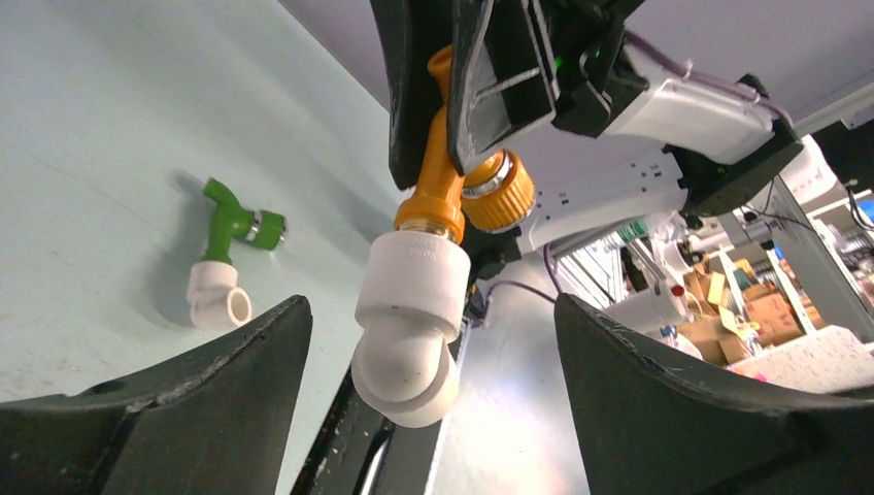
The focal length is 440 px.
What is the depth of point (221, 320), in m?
0.35
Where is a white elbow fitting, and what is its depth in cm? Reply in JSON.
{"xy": [413, 288], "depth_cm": 14.1}
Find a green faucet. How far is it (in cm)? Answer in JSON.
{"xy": [256, 227], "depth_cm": 42.7}
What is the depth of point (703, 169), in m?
0.46
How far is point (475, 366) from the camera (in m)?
0.60
